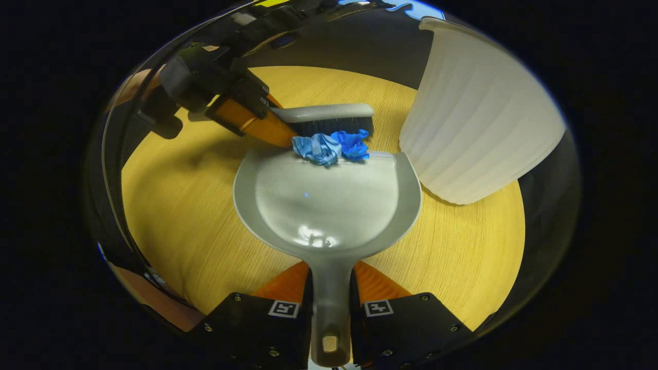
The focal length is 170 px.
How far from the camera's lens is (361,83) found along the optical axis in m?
0.392

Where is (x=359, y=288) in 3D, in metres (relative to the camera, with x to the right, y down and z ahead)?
(0.020, 0.077, 0.092)

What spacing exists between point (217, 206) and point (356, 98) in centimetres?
39.0

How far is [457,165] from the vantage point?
0.457 ft

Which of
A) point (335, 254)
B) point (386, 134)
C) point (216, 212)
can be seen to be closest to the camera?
point (335, 254)

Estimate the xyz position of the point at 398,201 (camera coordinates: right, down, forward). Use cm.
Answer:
(8.1, 1.6, 18.3)

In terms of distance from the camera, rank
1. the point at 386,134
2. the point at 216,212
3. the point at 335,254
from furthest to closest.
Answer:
1. the point at 386,134
2. the point at 216,212
3. the point at 335,254

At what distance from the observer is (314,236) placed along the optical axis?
16.5 cm

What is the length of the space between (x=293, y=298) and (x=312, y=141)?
0.180 metres

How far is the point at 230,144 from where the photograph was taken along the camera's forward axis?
0.844 feet

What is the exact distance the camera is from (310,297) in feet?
0.269

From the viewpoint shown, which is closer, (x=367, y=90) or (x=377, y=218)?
(x=377, y=218)

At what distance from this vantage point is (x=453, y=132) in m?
0.120

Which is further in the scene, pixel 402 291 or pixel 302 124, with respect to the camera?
pixel 302 124

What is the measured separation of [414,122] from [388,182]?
0.097 m

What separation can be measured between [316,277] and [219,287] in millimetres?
166

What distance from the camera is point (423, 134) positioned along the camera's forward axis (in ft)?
0.538

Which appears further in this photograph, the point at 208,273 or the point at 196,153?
the point at 196,153

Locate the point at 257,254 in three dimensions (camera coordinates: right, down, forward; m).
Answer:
(-0.090, 0.093, 0.177)

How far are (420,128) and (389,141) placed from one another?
10.8cm

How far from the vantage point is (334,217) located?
6.99 inches

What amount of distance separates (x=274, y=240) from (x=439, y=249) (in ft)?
0.707

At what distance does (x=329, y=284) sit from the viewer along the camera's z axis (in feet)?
0.338
